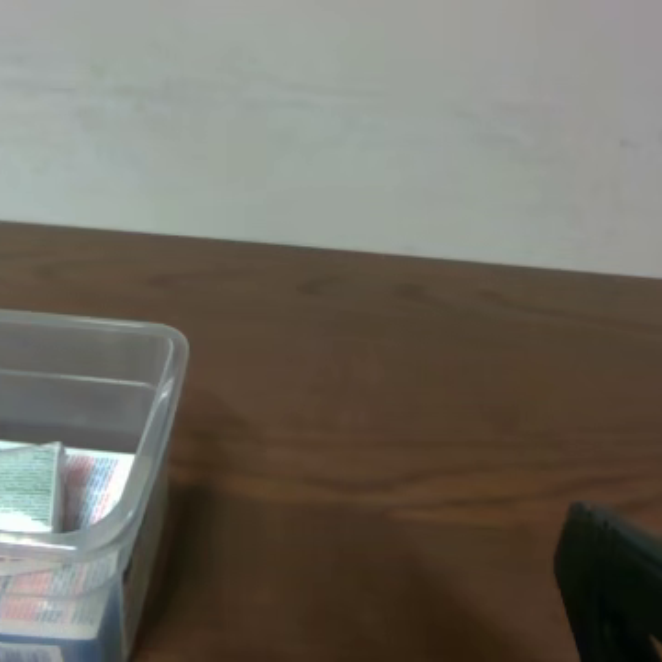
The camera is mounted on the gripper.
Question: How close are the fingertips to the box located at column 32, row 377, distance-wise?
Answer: 9 in

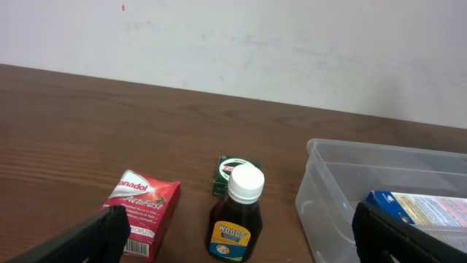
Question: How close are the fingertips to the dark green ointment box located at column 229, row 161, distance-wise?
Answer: 10 in

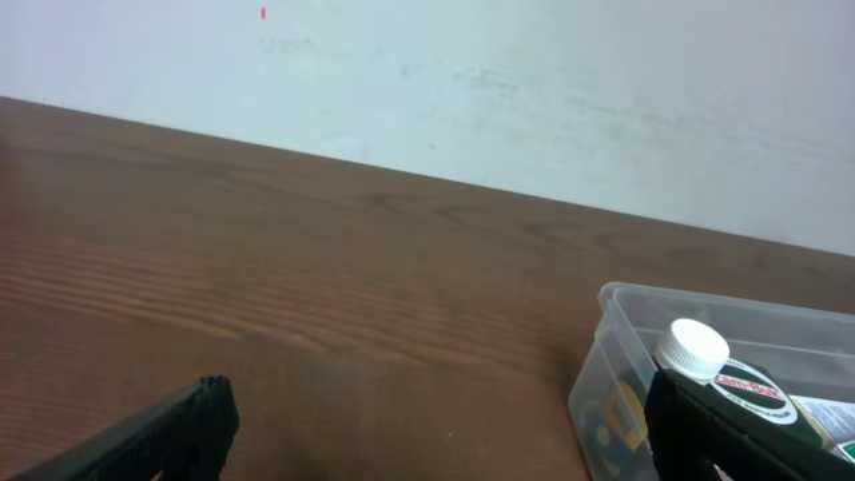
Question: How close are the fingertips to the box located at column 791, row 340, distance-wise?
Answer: 13 in

